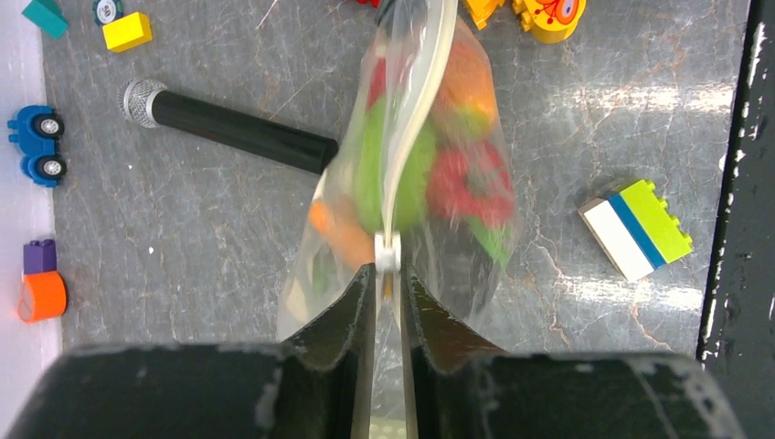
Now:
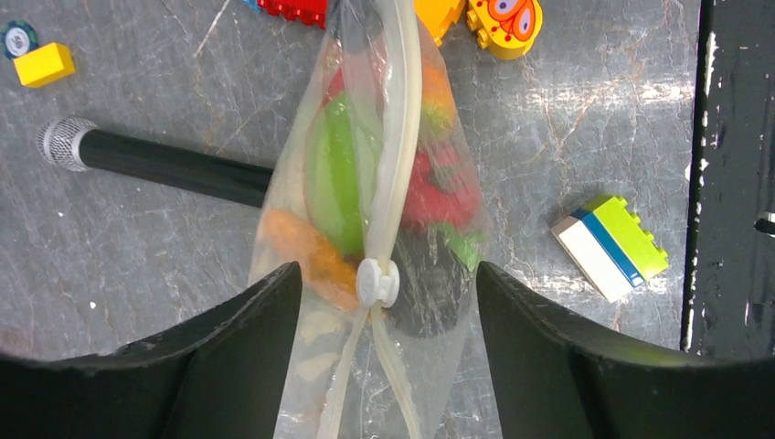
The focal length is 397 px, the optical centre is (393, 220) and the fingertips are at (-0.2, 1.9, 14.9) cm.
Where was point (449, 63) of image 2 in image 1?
[491, 47]
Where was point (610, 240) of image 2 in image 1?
[635, 223]
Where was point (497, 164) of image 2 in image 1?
[530, 143]
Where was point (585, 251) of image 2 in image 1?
[609, 232]
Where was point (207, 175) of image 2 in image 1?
[259, 137]
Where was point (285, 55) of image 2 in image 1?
[339, 30]
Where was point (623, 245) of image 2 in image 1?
[648, 229]
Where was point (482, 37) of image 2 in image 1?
[525, 19]
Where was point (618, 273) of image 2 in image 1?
[640, 256]
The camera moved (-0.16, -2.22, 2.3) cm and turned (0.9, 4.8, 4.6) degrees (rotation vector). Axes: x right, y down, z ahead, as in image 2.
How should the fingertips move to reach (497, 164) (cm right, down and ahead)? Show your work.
In image 1: (530, 143)
Lens distortion: small
With the camera's turn undone = (530, 143) rotated by (-0.9, -4.8, -4.6) degrees = (487, 142)
Shift in y = 142 − 164 = -22 px
Pixels from centre = 142 − 220 = -78 px
Depth = (focal length × move down − pixels from centre × move ahead) ÷ shift = (397 × (-2.22) − (-78) × 2.3) ÷ (-22) = (-881.34 − (-179.4)) ÷ (-22) = -701.94 ÷ (-22) = 31.9 cm
Right of the camera = (x − centre x) × depth ÷ focal length = (497 − 393) × 31.9 ÷ 397 = 8.4 cm
Down from the camera = (y − centre y) × depth ÷ focal length = (164 − 220) × 31.9 ÷ 397 = -4.5 cm
From the fingertips = (right, down, depth) − fingertips = (8.4, -4.5, 31.9) − (-0.2, 1.9, 14.9) = (8.6, -6.4, 17.0) cm
Between the fingers? no
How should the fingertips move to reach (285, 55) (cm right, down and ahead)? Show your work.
In image 1: (339, 30)
Lens distortion: small
With the camera's turn undone = (339, 30) rotated by (-0.9, -4.8, -4.6) degrees = (290, 41)
Shift in y = 41 − 55 = -14 px
Pixels from centre = 41 − 220 = -179 px
Depth = (focal length × move down − pixels from centre × move ahead) ÷ shift = (397 × (-2.22) − (-179) × 2.3) ÷ (-14) = (-881.34 − (-411.7)) ÷ (-14) = -469.64 ÷ (-14) = 33.5 cm
Right of the camera ≈ -9.2 cm
Down from the camera ≈ -14.1 cm
From the fingertips = (right, down, depth) − fingertips = (-9.2, -14.1, 33.5) − (-0.2, 1.9, 14.9) = (-9.0, -16.0, 18.6) cm
Between the fingers? no
